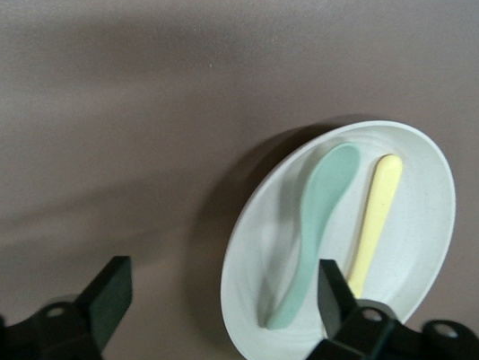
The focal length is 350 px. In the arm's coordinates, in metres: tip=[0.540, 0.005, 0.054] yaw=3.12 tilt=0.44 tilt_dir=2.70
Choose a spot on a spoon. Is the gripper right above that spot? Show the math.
Spoon: at (330, 178)
Spot straight below the gripper: (192, 228)
Error right in the image ≈ 0.092 m
Error up in the image ≈ 0.023 m
Image right, in the arm's axes = (cos(yaw), sin(yaw)) = (cos(3.12), sin(3.12)) = (-1.000, 0.022)
Image up, in the arm's axes = (-sin(yaw), cos(yaw)) = (-0.022, -1.000)
Move = error right × image right + error up × image up = 0.092 × (-1.000, 0.022) + 0.023 × (-0.022, -1.000) = (-0.093, -0.021) m
Target = tip + move = (0.540, 0.005) + (-0.093, -0.021) = (0.447, -0.016) m
Length of the move = √((-0.093)² + (-0.021)²) = 0.095 m
Lined up (within 0.02 m)? 0.095 ≥ 0.02, so no
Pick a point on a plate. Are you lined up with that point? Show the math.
Plate: at (263, 251)
Spot straight below the gripper: (192, 228)
Error right in the image ≈ 0.047 m
Error up in the image ≈ -0.027 m
Image right, in the arm's axes = (cos(yaw), sin(yaw)) = (cos(3.12), sin(3.12)) = (-1.000, 0.022)
Image up, in the arm's axes = (-sin(yaw), cos(yaw)) = (-0.022, -1.000)
Move = error right × image right + error up × image up = 0.047 × (-1.000, 0.022) + (-0.027) × (-0.022, -1.000) = (-0.046, 0.028) m
Target = tip + move = (0.540, 0.005) + (-0.046, 0.028) = (0.494, 0.033) m
Length of the move = √((-0.046)² + 0.028²) = 0.054 m
Lined up (within 0.02 m)? 0.054 ≥ 0.02, so no
